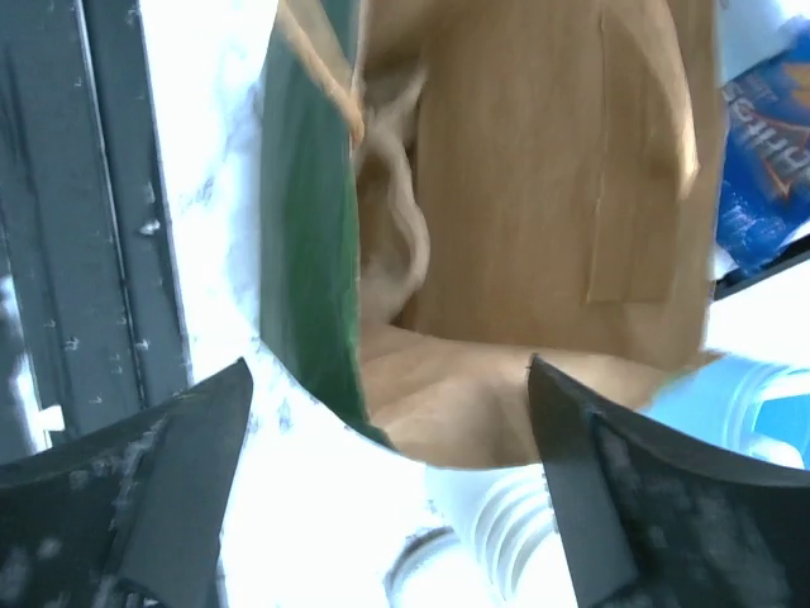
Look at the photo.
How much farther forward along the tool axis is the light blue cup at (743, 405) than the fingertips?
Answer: roughly 3.6 inches
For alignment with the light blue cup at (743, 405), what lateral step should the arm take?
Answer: right: 9.9 inches
